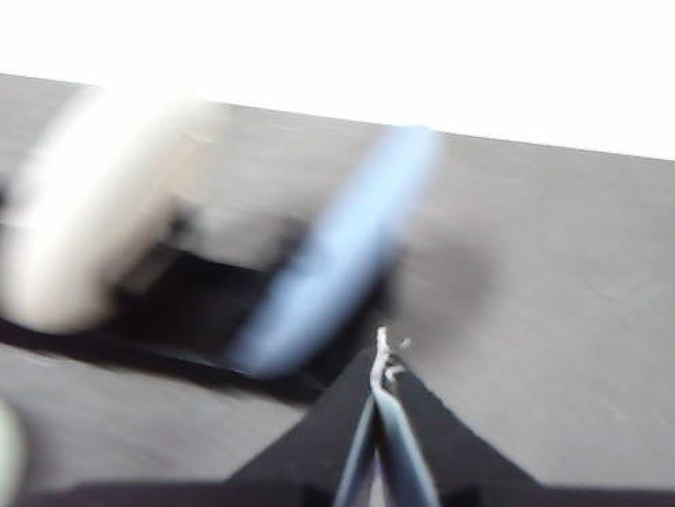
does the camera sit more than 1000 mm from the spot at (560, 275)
No
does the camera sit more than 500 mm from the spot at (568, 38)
Yes
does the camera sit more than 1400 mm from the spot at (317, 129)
No
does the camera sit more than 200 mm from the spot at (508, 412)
Yes
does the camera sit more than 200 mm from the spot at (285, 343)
Yes
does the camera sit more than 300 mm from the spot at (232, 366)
Yes
